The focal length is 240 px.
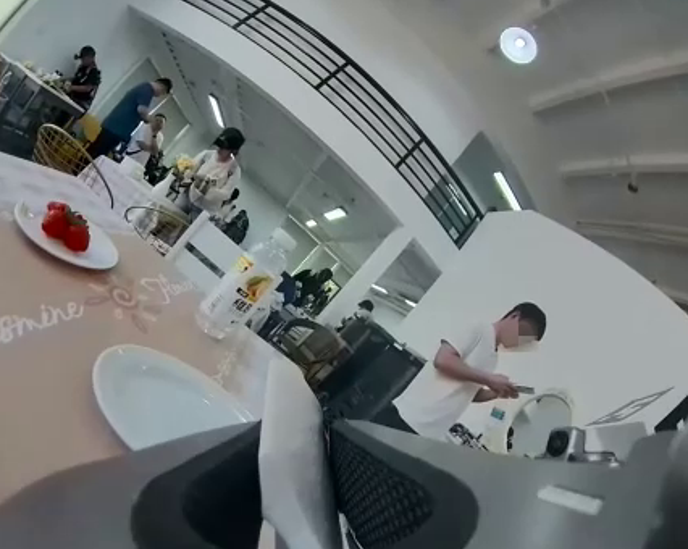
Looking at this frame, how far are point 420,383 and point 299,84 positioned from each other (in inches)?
137.47

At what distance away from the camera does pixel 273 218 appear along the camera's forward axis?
487.2 cm

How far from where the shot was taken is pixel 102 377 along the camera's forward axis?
0.110 meters

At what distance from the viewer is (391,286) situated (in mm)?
4523

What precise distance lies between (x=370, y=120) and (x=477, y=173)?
2.071 metres

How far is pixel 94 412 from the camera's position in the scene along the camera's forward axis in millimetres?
93

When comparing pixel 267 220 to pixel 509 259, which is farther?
pixel 267 220

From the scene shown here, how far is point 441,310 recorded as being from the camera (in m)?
3.052

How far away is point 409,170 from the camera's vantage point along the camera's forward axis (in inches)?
135.86

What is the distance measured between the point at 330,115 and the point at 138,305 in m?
3.393

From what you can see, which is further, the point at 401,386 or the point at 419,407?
the point at 401,386

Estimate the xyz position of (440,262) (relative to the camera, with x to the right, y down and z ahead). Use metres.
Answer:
(1.430, -0.194, 3.610)

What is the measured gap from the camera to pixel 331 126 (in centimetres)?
292.3

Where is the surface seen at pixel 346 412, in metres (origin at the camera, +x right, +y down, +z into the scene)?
(0.047, 1.152, 1.856)

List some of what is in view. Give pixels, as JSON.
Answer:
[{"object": "pale strip", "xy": [293, 460]}]

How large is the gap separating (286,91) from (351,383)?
3440 millimetres

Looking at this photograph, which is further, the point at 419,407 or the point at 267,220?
the point at 267,220

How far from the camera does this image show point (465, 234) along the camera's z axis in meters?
3.827
